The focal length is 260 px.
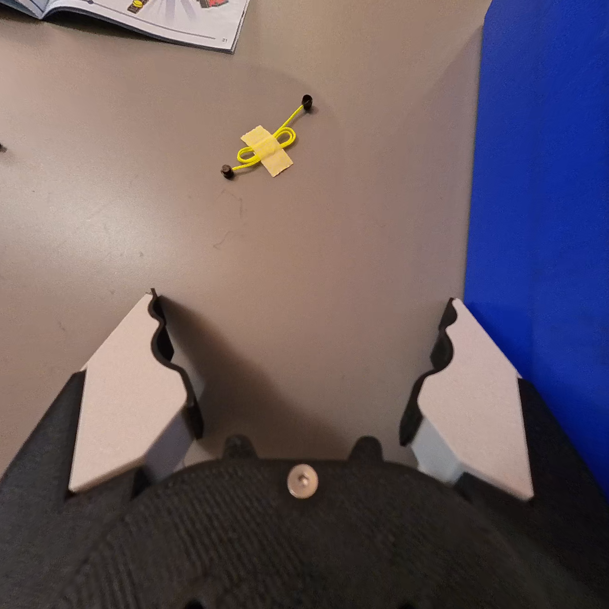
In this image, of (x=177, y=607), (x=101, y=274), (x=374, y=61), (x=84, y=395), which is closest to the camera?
(x=177, y=607)

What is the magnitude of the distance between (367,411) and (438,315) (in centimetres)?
6.5

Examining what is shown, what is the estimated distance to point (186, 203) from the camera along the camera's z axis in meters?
0.151

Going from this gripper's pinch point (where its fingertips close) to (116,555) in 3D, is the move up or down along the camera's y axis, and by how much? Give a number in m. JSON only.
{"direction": "down", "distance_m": 0.055}

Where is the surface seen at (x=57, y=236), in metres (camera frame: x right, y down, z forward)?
(-0.141, -0.039, 0.146)

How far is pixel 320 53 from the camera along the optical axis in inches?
6.74

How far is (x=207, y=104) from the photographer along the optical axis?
0.163 meters

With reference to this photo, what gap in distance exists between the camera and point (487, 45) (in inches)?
6.42

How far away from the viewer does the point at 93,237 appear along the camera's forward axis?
0.481 ft

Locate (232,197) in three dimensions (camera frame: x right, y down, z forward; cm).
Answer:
(-4.3, -6.4, 15.2)

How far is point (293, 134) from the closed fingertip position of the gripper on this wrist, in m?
0.091

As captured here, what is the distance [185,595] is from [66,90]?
25.8 cm

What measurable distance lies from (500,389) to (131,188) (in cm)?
20.1

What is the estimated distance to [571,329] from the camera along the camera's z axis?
73 millimetres

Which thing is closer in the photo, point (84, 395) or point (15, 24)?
point (84, 395)

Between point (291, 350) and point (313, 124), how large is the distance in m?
0.141

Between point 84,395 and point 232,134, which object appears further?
point 232,134

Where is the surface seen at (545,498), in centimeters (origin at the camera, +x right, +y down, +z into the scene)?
(4.8, 3.9, 5.1)

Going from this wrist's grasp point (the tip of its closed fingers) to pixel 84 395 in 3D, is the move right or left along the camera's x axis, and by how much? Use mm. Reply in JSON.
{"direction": "left", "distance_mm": 61}

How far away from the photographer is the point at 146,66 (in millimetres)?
168

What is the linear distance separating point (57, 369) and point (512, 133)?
0.252 m

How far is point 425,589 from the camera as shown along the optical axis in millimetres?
38

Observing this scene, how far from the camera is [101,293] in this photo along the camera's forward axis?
0.141m

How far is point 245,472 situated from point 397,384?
103mm

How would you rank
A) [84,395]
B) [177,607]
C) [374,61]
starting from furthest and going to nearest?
[374,61], [84,395], [177,607]

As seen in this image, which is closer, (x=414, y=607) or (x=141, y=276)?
(x=414, y=607)

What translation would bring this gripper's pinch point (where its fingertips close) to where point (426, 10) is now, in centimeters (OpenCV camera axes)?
(8.5, -19.0, 2.6)
